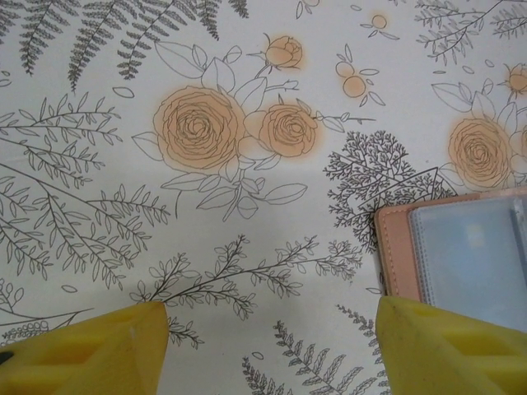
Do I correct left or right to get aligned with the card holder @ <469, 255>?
Right.

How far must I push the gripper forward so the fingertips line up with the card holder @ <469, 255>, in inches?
2.1 in.

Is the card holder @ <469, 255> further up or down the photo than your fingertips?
Up.

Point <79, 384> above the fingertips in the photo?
No.

